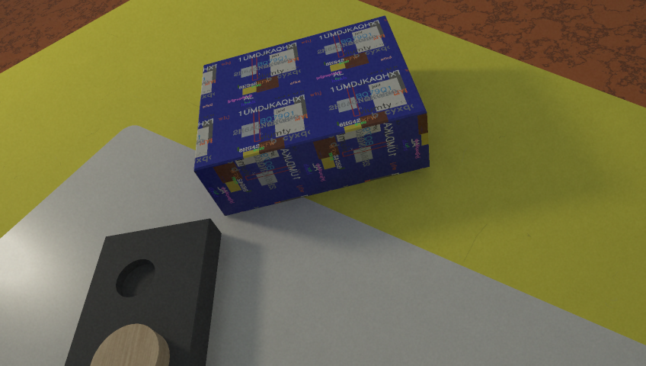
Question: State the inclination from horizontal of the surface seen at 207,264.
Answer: 89°.

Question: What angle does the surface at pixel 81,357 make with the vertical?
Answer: 90°.

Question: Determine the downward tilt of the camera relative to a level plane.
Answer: 49°.

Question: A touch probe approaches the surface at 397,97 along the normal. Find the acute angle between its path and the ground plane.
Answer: 90°.

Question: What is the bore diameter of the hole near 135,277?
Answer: 2.0 centimetres.

